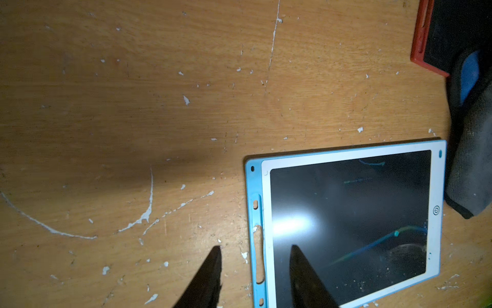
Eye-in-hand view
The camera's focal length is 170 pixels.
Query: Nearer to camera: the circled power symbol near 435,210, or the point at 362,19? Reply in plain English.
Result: Of the point at 362,19 and the circled power symbol near 435,210, the one nearer the lens is the point at 362,19.
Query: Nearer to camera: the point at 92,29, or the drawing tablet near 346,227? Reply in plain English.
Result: Of the drawing tablet near 346,227 and the point at 92,29, the one nearer the lens is the point at 92,29.
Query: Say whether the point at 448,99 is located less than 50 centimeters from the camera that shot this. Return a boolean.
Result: True
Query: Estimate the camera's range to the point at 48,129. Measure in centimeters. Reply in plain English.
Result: In this image, the depth of the point at 48,129 is roughly 12.6 centimeters.
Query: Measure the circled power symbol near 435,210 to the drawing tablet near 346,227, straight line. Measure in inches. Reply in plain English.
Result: The Euclidean distance from the circled power symbol near 435,210 to the drawing tablet near 346,227 measures 6.3 inches.
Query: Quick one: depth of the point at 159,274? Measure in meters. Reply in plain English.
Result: In this image, the depth of the point at 159,274 is roughly 0.155 meters.
